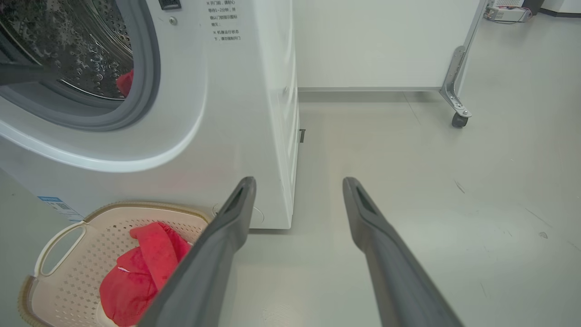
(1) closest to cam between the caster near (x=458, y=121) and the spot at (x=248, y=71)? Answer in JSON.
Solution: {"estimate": "spot at (x=248, y=71)"}
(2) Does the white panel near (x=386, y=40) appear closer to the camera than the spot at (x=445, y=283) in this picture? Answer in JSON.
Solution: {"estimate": false}
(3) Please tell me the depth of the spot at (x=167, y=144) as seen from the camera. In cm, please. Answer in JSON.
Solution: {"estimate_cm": 37.0}
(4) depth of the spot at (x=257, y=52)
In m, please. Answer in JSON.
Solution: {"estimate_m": 0.251}
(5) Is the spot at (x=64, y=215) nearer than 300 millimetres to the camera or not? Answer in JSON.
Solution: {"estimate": false}
